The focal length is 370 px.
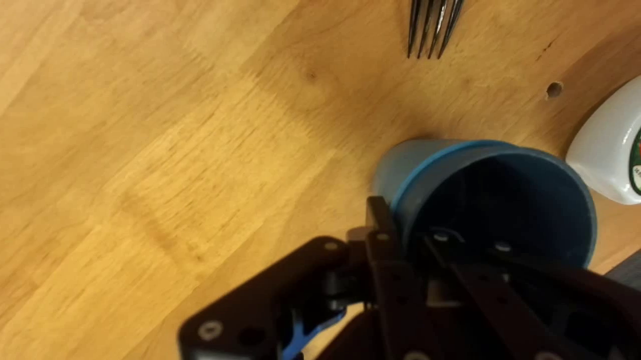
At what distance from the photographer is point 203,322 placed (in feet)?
0.28

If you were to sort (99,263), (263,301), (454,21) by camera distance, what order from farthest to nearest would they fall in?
(99,263) → (454,21) → (263,301)

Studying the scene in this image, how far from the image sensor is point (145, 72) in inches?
8.12

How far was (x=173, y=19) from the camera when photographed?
19.8cm

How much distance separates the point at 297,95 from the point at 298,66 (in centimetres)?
1.7

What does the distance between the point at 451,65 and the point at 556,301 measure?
0.16 meters

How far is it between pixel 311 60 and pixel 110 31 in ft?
0.36

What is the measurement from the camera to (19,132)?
0.21m

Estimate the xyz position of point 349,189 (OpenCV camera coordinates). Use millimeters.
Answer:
(19, 5, 244)

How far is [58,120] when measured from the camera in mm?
212

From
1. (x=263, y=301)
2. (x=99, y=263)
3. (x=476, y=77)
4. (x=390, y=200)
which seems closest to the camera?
(x=263, y=301)

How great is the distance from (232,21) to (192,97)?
0.159ft

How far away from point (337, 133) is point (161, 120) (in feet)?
0.35

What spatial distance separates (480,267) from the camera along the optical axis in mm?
102

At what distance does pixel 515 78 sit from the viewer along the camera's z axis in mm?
226

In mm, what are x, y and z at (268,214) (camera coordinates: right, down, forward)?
(-36, 22, 246)

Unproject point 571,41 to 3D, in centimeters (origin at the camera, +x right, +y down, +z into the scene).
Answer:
(15.0, -8.4, 22.0)

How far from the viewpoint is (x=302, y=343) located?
0.11 m

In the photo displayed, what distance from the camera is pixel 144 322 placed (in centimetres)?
26.8

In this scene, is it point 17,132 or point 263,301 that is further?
point 17,132

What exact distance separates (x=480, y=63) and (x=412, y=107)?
47 mm

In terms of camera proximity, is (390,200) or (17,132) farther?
(17,132)

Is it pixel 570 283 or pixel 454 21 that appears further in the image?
pixel 454 21
